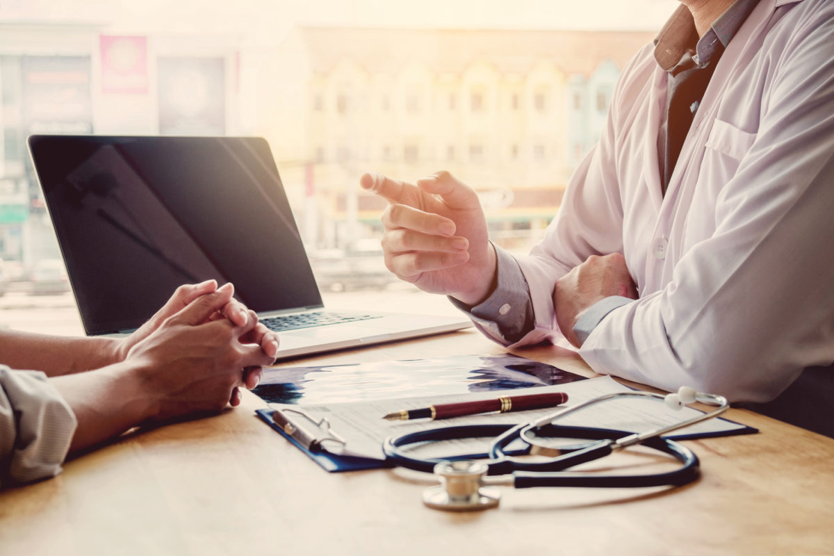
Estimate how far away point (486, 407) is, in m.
0.654
